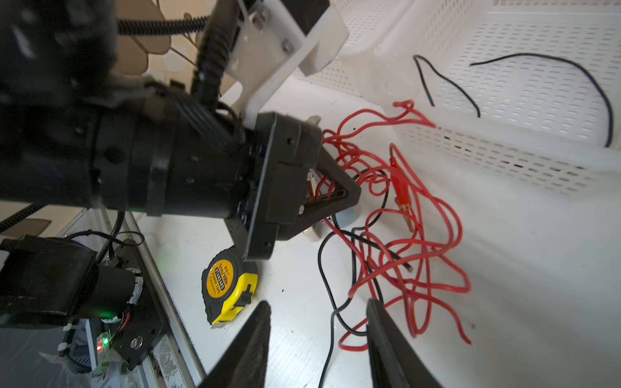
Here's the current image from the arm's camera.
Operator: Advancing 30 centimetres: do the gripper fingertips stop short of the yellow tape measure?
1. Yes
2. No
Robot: 2
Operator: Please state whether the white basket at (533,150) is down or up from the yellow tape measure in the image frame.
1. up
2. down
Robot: 1
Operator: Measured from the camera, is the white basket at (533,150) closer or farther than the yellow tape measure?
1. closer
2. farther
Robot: 1
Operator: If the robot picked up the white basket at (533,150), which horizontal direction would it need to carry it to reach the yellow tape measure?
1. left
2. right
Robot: 1
